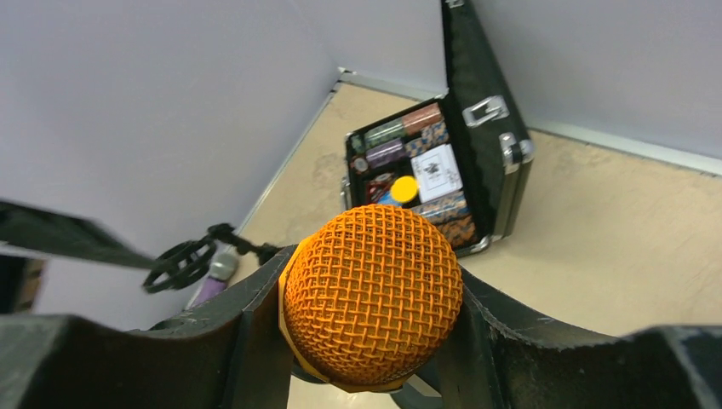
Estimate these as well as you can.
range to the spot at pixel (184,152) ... 0.71 metres
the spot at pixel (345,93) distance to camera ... 0.84 metres
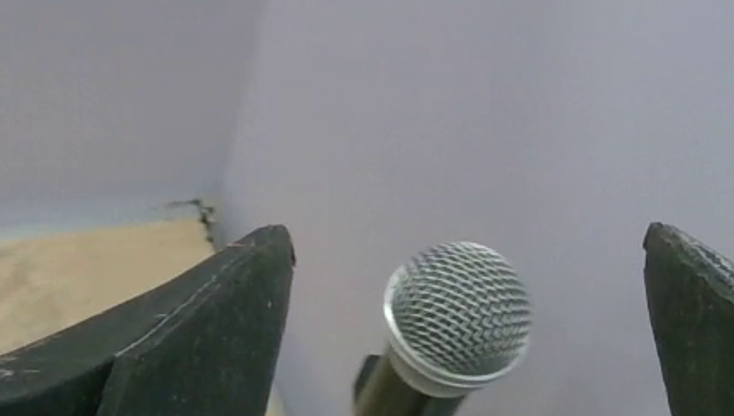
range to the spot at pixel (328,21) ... 0.63 metres
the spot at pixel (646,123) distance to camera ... 0.35 metres
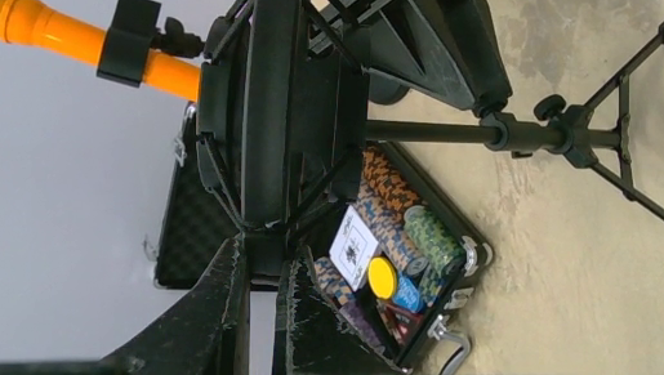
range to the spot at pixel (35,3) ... 0.46 metres
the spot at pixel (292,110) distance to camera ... 0.12 metres
